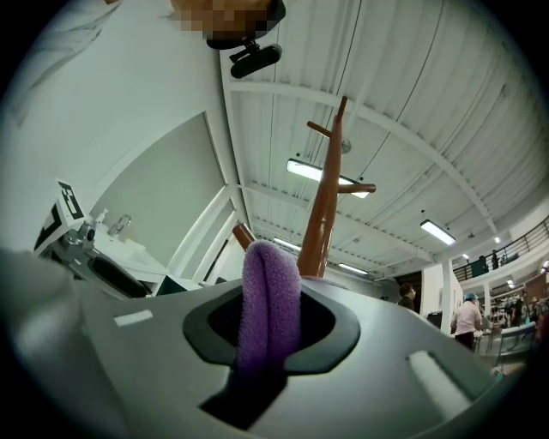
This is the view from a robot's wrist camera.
How far back from the lens is pixel (165, 176)? Round it.
Answer: about 4 ft
At what distance from the camera does pixel (165, 283) appear? Round it.
Answer: about 4 ft
Find the distance between pixel (353, 200) and the camera. Round it.
Answer: about 7 ft
What depth does the camera see pixel (280, 207) at? Round it.
Answer: about 10 ft
I'd like to know which is nearer the camera: pixel (346, 225) or pixel (346, 189).
Answer: pixel (346, 189)
Pixel (319, 262) and pixel (346, 225): distance? Round it.
Answer: about 9 ft
Tell me how far it is between pixel (280, 207) and pixel (165, 176). Round it.
Answer: about 8 ft
